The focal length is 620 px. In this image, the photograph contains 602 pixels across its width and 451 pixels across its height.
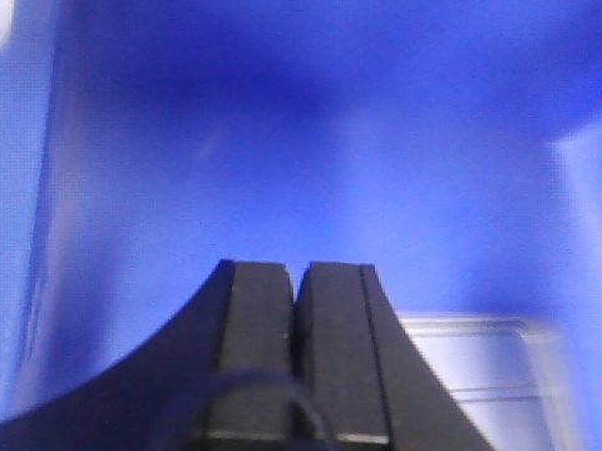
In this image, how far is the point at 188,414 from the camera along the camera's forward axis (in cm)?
7.5

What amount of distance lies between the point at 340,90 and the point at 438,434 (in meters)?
0.382

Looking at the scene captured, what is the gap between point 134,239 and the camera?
37.4 cm

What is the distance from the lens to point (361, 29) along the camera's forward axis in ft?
1.262

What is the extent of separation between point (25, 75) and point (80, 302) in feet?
0.543

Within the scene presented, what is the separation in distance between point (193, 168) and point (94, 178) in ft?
0.206

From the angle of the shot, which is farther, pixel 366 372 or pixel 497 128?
pixel 497 128

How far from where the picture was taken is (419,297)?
16.64 inches

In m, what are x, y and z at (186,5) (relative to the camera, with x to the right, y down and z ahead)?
(-0.067, -0.128, 0.350)

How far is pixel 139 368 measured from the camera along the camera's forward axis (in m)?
0.082

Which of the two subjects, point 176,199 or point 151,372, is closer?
point 151,372

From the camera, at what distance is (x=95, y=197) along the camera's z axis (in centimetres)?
37.7

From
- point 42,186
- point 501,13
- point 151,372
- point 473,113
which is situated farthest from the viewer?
point 473,113

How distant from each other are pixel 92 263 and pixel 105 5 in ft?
0.486

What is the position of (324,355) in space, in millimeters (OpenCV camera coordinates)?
(3, 19, 93)

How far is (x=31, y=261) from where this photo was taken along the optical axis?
191 mm

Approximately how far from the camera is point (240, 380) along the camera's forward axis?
8.4cm

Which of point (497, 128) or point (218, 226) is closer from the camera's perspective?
point (218, 226)

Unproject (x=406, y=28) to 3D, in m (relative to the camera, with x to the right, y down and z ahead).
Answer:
(0.067, -0.125, 0.387)

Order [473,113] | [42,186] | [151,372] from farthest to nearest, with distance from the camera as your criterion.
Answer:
[473,113] → [42,186] → [151,372]

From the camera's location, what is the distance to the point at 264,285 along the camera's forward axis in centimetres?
11.0

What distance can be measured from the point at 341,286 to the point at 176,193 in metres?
0.297

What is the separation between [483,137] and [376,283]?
1.366 feet
